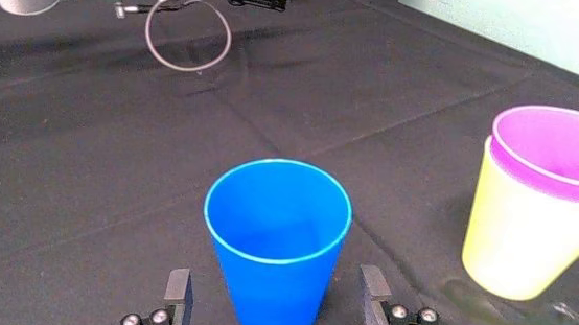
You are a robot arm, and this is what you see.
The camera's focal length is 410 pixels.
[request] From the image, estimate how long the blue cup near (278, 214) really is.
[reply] I'd say 8.6 cm.
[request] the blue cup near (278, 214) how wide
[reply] About 5.7 cm, judging by the image.
